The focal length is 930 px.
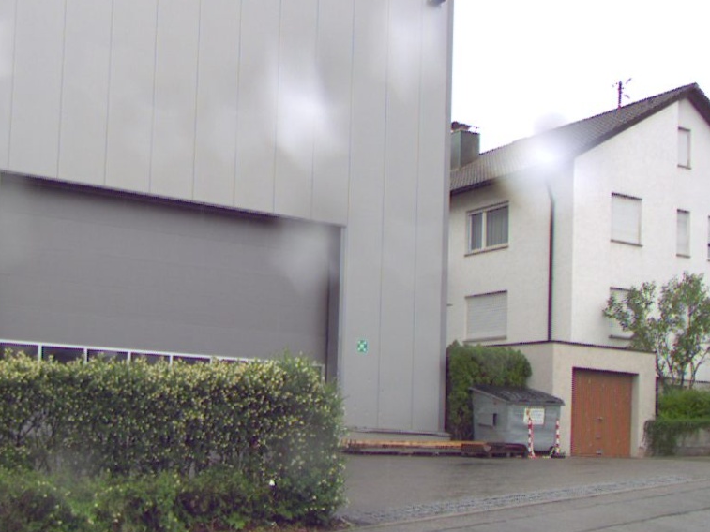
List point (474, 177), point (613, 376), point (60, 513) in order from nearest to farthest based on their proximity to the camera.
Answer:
point (60, 513) → point (613, 376) → point (474, 177)

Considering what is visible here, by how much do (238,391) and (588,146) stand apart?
22.5 metres

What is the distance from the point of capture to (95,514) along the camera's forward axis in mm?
6872

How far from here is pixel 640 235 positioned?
30.4 metres

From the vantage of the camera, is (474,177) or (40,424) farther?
(474,177)

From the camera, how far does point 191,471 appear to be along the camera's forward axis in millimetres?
8150

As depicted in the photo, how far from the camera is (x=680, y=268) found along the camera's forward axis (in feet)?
102

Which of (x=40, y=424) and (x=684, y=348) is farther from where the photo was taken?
(x=684, y=348)

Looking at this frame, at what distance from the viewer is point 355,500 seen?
10.8 metres

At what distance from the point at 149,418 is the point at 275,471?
1373mm

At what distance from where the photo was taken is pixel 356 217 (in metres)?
22.0

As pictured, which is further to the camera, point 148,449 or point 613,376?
point 613,376

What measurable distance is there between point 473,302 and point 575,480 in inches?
665

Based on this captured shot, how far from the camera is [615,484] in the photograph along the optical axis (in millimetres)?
14638

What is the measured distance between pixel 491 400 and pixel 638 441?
203 inches

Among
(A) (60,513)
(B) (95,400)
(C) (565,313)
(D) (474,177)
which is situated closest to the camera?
(A) (60,513)

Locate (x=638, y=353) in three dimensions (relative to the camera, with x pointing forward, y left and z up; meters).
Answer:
(25.76, -7.04, -2.24)

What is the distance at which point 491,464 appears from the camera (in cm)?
1797

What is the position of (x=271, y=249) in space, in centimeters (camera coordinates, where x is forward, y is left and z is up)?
(2100, 188, 36)

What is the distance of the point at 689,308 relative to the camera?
95.8ft

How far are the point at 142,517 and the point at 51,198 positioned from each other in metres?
11.7

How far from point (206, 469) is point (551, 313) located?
21.9 meters

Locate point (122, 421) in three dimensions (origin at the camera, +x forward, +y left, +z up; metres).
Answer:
(7.91, 2.03, -1.29)
